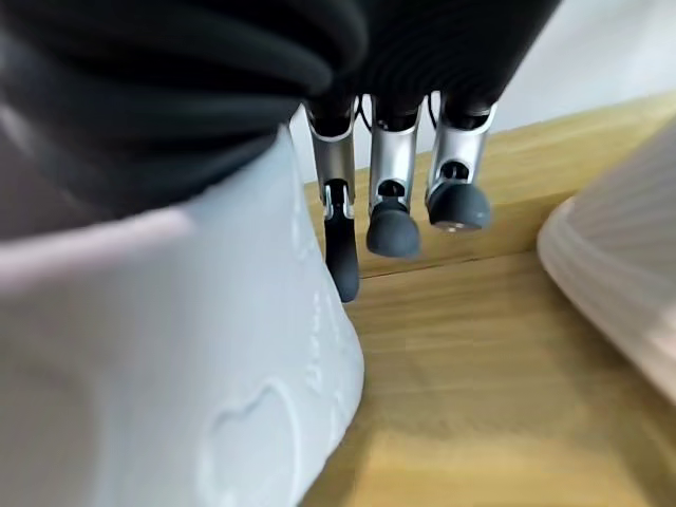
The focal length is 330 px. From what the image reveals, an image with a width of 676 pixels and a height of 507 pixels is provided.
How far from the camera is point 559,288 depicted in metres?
0.19

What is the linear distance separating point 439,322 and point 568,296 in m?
0.06

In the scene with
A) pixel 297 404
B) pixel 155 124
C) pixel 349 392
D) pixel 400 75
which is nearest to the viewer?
pixel 155 124

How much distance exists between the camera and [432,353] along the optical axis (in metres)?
0.16

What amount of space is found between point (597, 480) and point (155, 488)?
0.11 metres

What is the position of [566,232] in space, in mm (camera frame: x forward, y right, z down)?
(170, 125, -19)

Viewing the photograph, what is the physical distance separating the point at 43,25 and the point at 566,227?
0.682 feet

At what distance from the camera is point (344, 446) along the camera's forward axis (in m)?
0.12

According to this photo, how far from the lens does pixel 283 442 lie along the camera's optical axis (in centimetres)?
8.4

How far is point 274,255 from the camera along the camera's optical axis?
7.2 centimetres

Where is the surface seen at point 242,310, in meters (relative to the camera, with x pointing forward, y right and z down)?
(0.067, -0.016, 0.008)

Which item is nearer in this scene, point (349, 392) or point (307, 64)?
point (307, 64)

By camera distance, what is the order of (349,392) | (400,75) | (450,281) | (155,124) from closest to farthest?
(155,124) < (400,75) < (349,392) < (450,281)

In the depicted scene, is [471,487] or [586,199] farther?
[586,199]

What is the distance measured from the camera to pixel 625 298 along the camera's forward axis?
0.13 meters

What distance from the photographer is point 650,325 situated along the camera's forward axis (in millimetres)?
114

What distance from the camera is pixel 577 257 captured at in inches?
6.23

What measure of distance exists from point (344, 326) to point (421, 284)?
5.18 inches

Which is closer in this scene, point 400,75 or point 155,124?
point 155,124

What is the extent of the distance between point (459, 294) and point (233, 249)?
175 mm

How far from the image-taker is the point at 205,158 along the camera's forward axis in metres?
0.05

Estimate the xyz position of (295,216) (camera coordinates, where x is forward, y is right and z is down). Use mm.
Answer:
(76, -6, -12)

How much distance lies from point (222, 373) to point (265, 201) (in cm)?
3.5
